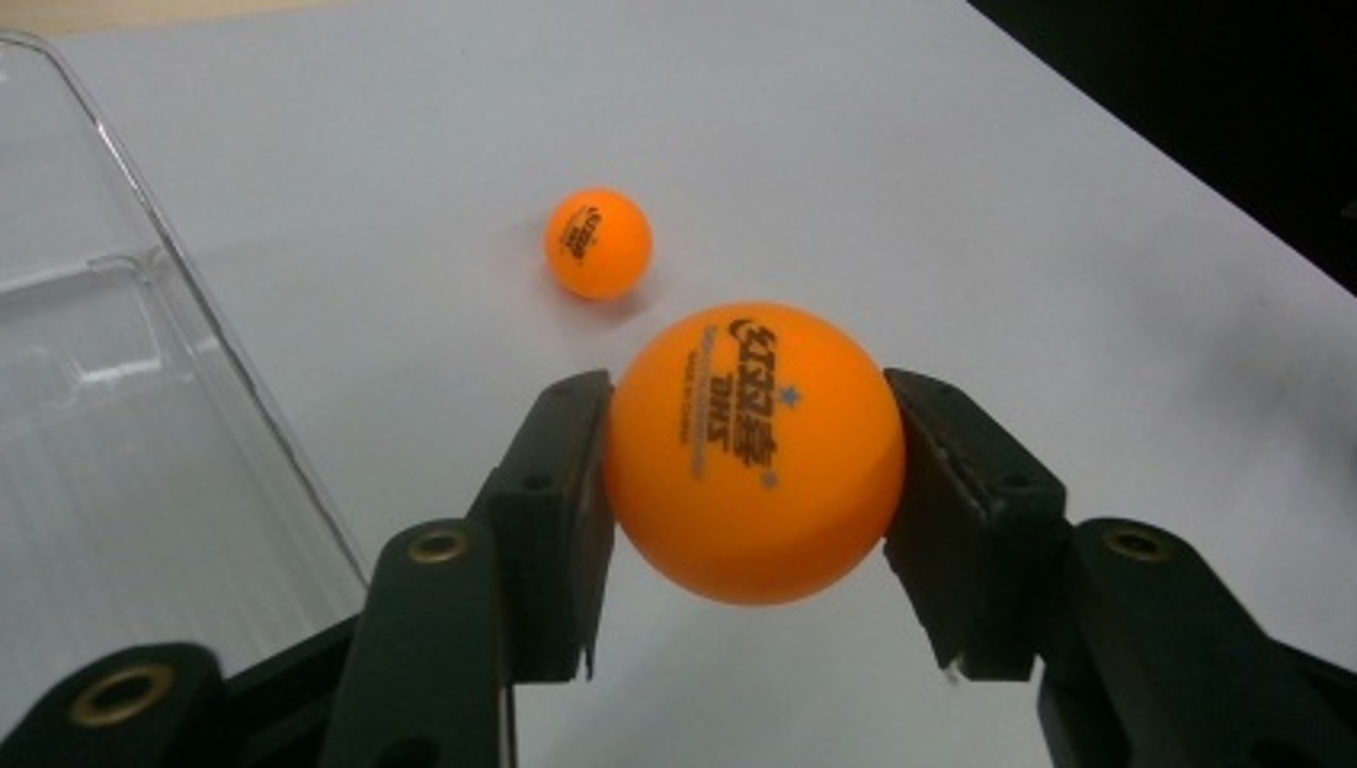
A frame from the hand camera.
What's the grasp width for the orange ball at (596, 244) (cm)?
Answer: The physical width of the orange ball at (596, 244) comes out to 3.8 centimetres.
